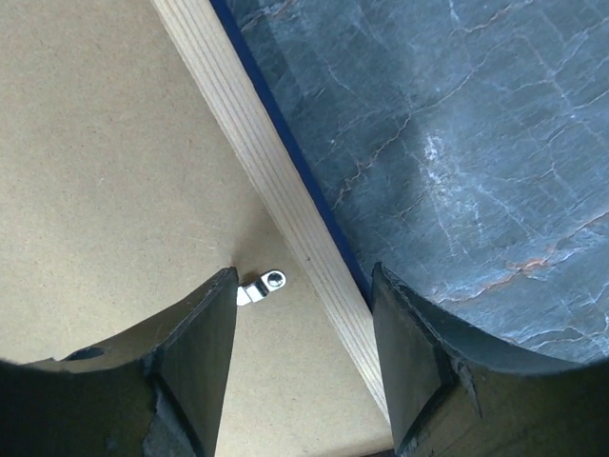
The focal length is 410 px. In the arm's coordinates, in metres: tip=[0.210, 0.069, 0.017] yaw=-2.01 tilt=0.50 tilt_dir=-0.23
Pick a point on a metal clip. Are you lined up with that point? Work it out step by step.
Metal clip: at (252, 292)
Spot straight below the gripper: (303, 276)
Gap right in the picture ≈ -0.020 m
Gap up in the picture ≈ -0.009 m
Picture right, in the arm's axes = (cos(yaw), sin(yaw)) = (cos(-2.01), sin(-2.01)) = (-0.425, -0.905)
Picture up, in the arm's axes = (-sin(yaw), cos(yaw)) = (0.905, -0.425)
Move = gap right × picture right + gap up × picture up = -0.020 × (-0.425, -0.905) + (-0.009) × (0.905, -0.425) = (0.000, 0.022) m
Target = tip + move = (0.210, 0.069) + (0.000, 0.022) = (0.210, 0.091) m
Length of the move = √(0.000² + 0.022²) = 0.022 m
Lined up (within 0.02 m)? 0.022 ≥ 0.02, so no
